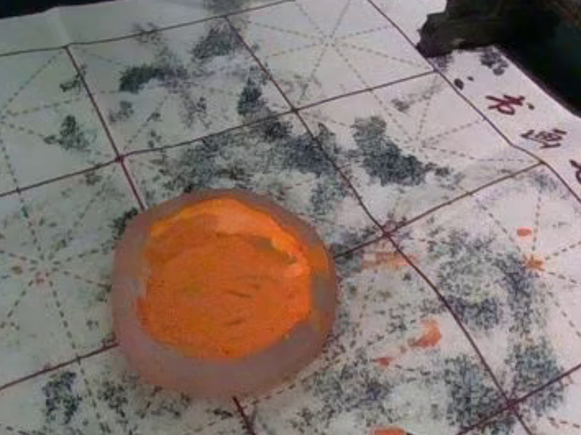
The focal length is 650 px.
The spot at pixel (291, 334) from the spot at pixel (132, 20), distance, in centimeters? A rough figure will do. 25 centimeters
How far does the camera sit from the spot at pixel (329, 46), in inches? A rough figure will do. 16 inches
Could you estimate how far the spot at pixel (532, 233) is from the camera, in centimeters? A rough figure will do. 31 centimeters
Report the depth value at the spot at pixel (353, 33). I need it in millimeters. 418 millimeters
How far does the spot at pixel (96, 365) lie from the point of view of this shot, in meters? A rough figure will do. 0.27 meters
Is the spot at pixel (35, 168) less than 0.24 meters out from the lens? no
